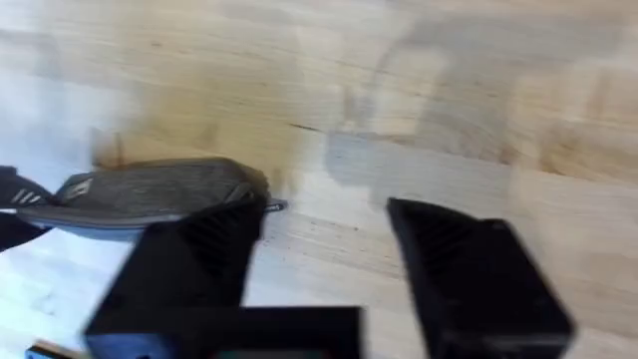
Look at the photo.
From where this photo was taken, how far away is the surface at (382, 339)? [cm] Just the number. 39.8
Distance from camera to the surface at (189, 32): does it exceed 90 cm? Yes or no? No
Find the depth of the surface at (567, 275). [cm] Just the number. 33.7
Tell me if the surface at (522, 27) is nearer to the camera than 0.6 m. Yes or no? Yes
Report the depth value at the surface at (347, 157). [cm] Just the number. 35.8
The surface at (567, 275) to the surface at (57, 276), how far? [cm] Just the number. 60.1
